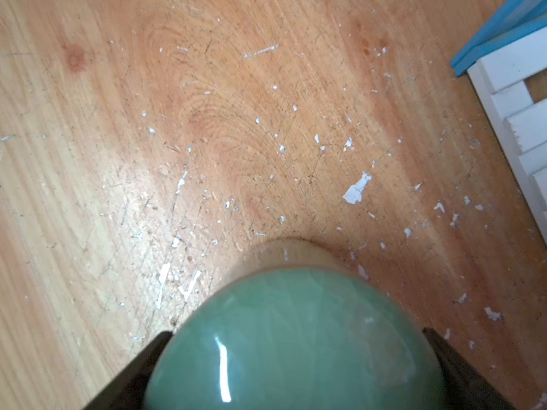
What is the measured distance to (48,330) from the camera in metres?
0.164

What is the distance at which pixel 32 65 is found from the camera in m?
0.166

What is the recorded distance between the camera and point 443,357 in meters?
0.077

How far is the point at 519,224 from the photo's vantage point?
0.494 feet

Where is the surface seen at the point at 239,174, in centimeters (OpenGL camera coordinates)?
(-1.9, 1.6, -15.9)

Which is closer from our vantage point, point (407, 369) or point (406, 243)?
point (407, 369)

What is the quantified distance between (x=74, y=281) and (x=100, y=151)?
67mm

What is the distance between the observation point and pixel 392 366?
6.3 cm

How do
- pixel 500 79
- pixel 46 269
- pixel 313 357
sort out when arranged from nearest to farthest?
pixel 313 357, pixel 500 79, pixel 46 269

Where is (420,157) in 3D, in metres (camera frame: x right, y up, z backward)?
(0.086, 0.026, -0.153)

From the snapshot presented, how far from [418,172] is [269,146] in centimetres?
8.7

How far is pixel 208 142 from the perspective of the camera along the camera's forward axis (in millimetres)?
160

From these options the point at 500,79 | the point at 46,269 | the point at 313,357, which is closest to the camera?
the point at 313,357

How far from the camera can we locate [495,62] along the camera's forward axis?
0.135m

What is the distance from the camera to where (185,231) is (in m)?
0.160

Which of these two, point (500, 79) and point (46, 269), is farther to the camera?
point (46, 269)

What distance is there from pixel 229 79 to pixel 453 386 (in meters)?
0.160

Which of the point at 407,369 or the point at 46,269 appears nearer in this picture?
the point at 407,369

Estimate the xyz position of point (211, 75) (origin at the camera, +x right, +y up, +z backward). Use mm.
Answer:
(-35, 70, -160)

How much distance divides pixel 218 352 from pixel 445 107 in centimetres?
16.7

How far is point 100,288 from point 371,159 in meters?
0.164

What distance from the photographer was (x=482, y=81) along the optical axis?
0.458ft

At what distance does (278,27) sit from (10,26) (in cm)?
15.3
